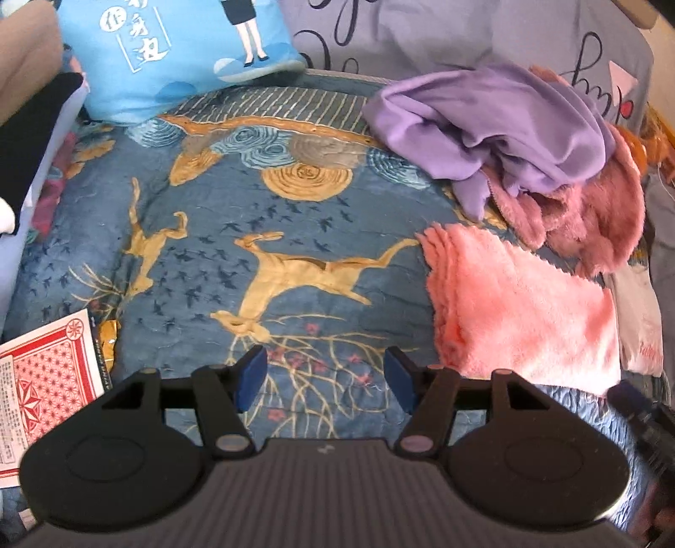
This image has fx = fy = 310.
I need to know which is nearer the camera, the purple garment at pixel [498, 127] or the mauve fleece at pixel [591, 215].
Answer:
purple garment
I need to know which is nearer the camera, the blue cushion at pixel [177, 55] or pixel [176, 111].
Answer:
blue cushion at pixel [177, 55]
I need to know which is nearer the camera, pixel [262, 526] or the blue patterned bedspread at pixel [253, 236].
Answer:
pixel [262, 526]
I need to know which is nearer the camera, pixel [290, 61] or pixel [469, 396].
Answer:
pixel [469, 396]
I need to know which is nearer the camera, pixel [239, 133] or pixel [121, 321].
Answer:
pixel [121, 321]
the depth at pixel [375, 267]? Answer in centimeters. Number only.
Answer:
27.5
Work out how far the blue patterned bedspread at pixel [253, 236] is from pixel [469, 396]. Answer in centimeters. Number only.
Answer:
23.1
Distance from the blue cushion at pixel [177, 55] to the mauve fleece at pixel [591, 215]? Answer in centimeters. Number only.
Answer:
60.5
